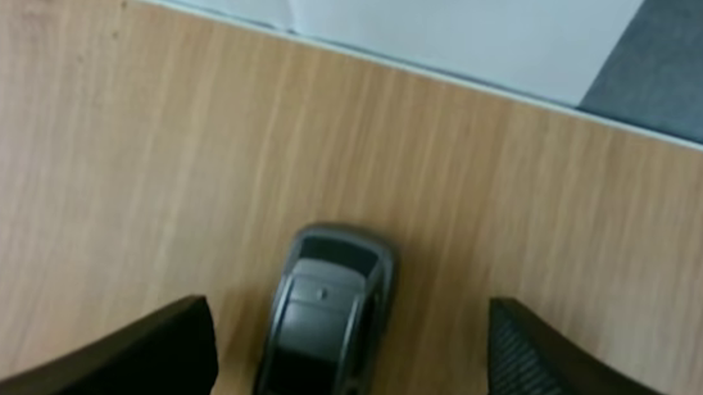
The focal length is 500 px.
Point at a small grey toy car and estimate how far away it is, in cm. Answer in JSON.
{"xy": [314, 357], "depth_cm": 10.3}
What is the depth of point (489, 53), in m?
0.116
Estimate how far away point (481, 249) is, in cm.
11.4
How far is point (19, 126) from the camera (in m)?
0.121
